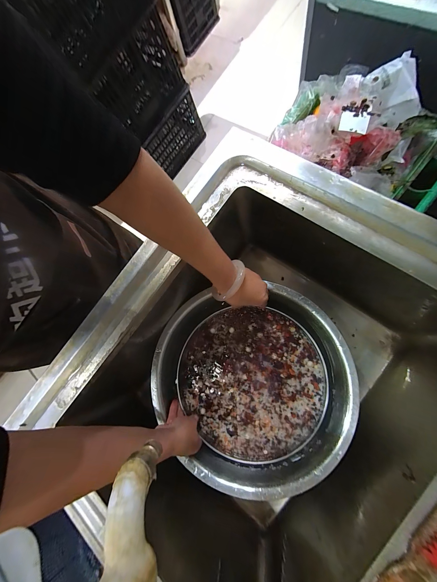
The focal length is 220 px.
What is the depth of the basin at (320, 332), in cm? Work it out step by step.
Edges: (267, 281), (267, 502)
Physical size ~ 42.8 cm
Size in pixels = 502 - 281 = 221 px
Distance from the camera = focal length * physical size / size in pixels = 220 * 42.8 / 221 = 42.6 cm
